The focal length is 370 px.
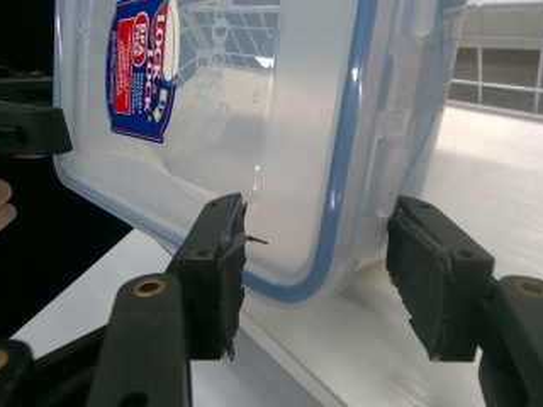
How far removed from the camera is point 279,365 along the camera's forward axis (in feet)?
1.130

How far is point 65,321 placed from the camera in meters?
0.499

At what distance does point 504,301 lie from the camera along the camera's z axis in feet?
0.200

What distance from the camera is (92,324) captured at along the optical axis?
0.477 metres

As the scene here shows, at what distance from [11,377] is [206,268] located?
3.2 centimetres

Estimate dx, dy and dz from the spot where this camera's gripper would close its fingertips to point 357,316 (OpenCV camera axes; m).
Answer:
(0.065, 0.094, 0.219)

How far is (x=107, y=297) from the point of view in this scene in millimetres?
499

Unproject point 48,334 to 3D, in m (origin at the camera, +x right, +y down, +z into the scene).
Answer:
(-0.295, 0.174, 0.495)

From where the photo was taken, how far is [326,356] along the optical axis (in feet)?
1.040

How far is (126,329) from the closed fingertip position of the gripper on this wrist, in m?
0.067

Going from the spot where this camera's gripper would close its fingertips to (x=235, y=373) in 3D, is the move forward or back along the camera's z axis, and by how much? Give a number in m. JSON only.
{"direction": "forward", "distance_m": 0.244}

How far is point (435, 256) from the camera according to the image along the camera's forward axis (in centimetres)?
7.2

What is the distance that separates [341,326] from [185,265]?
289 millimetres

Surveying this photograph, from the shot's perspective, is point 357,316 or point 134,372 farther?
point 357,316

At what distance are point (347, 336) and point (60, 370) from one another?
297 mm

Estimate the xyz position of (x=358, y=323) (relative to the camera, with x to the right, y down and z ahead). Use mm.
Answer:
(78, 107, 326)

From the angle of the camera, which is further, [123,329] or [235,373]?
[235,373]

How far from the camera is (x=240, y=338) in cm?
37.9

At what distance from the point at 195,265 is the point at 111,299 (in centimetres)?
48.3

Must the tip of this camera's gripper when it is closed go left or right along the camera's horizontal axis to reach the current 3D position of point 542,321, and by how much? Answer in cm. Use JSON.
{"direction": "right", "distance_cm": 2.9}

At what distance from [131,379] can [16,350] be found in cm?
2.0

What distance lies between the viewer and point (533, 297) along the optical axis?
61 mm

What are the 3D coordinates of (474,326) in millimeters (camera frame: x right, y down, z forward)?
(40, 24, 70)

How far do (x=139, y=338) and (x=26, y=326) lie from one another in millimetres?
587
